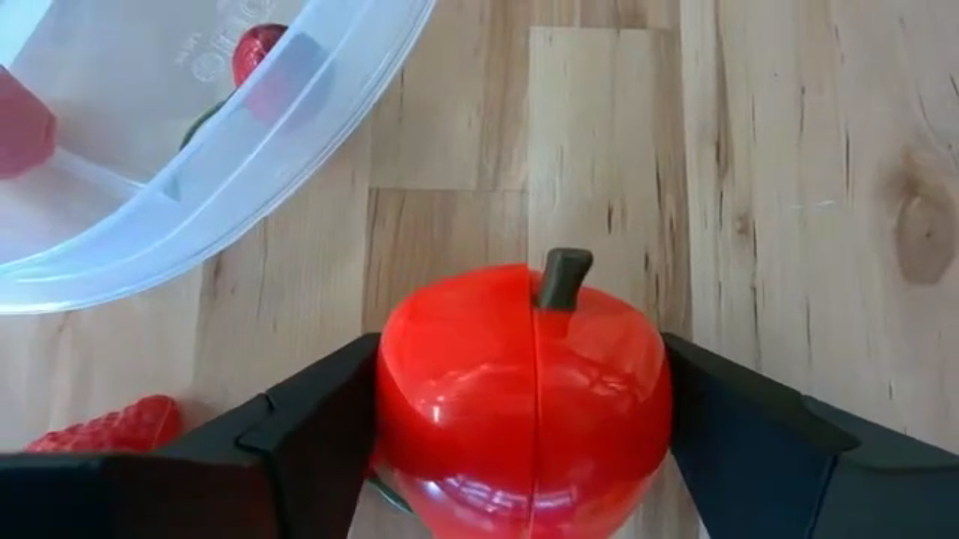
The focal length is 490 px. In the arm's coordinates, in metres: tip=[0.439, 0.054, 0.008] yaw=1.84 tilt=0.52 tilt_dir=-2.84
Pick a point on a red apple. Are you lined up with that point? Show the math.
Red apple: pixel (523, 397)
Spot straight below the gripper: (528, 358)
Offset right in the image ~ -0.003 m
Offset up in the image ~ -0.006 m
Image right, in the arm's axes = (cos(yaw), sin(yaw)) = (cos(1.84), sin(1.84)) = (-0.266, 0.964)
Image up, in the arm's axes = (-sin(yaw), cos(yaw)) = (-0.964, -0.266)
Move = offset right * image right + offset up * image up = -0.003 * (-0.266, 0.964) + (-0.006) * (-0.964, -0.266) = (0.007, -0.001) m
New position = tip + move = (0.439, 0.054) + (0.007, -0.001) = (0.446, 0.053) m
Distance to move = sqrt(0.007**2 + (-0.001)**2) = 0.007 m
Lined up (within 0.02 m)? 0.007 < 0.02, so yes
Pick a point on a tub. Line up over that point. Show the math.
Tub: pixel (225, 165)
Spot straight below the gripper: (528, 358)
Offset right in the image ~ -0.055 m
Offset up in the image ~ 0.034 m
Image right, in the arm's axes = (cos(yaw), sin(yaw)) = (cos(1.84), sin(1.84)) = (-0.266, 0.964)
Image up, in the arm's axes = (-sin(yaw), cos(yaw)) = (-0.964, -0.266)
Move = offset right * image right + offset up * image up = -0.055 * (-0.266, 0.964) + 0.034 * (-0.964, -0.266) = (-0.018, -0.062) m
New position = tip + move = (0.439, 0.054) + (-0.018, -0.062) = (0.421, -0.008) m
Distance to move = sqrt((-0.018)**2 + (-0.062)**2) = 0.065 m
Already lined up (within 0.02 m)? 0.065 >= 0.02, so no
